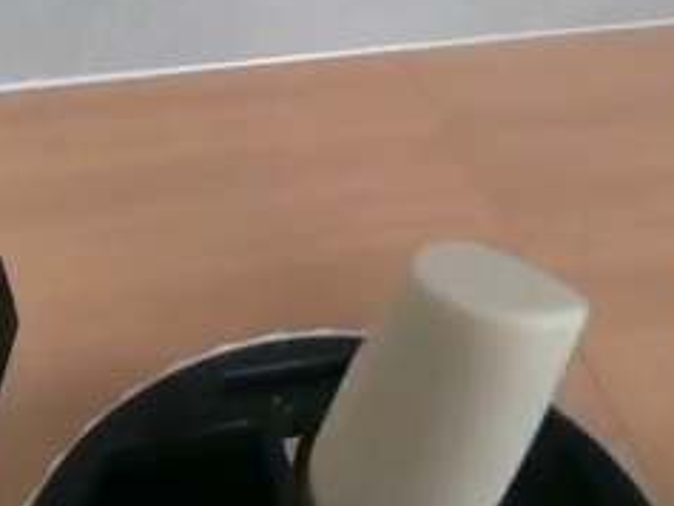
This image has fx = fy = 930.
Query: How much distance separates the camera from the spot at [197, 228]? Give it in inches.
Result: 20.8 in
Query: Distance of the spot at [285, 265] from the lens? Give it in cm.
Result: 51.4 cm
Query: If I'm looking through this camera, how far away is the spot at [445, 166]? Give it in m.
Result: 0.594 m
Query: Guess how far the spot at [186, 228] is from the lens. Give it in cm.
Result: 52.7 cm
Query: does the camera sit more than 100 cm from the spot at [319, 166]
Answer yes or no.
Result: no
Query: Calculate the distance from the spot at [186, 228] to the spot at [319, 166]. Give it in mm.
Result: 100 mm
